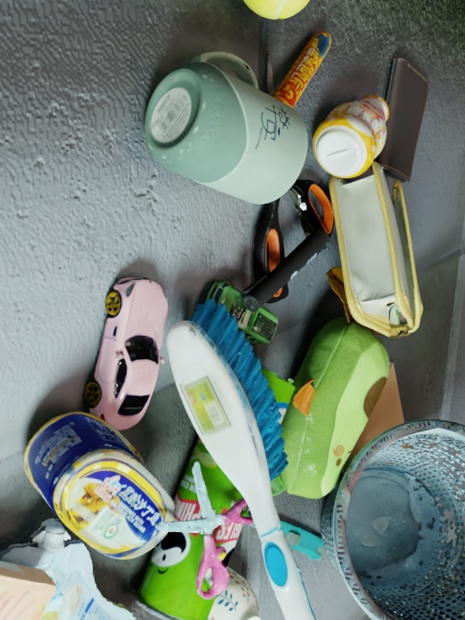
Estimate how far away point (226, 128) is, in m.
0.56
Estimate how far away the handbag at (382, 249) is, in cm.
84.1
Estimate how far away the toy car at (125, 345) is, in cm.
61.7
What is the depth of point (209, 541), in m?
0.65
